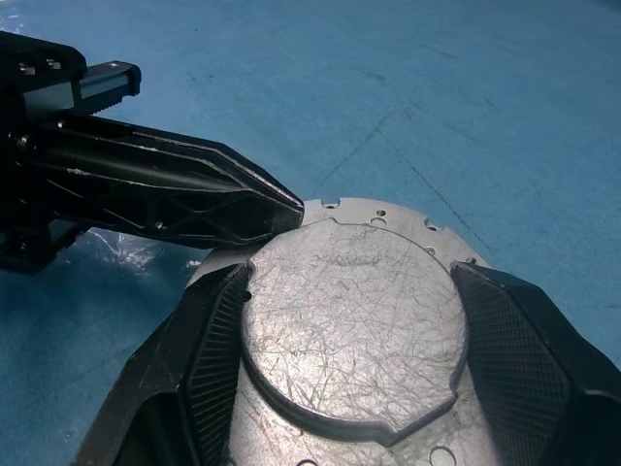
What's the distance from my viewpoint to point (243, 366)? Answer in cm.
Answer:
Point (243, 366) sits about 9.0cm away.
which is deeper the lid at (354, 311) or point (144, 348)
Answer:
The lid at (354, 311), it's more distant.
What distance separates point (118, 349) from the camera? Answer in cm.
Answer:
Depth: 13.0cm.
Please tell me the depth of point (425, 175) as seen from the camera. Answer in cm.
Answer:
I'd estimate 19.3cm.
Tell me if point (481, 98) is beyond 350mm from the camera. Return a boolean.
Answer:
False
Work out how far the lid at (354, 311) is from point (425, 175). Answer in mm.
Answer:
Around 120mm.
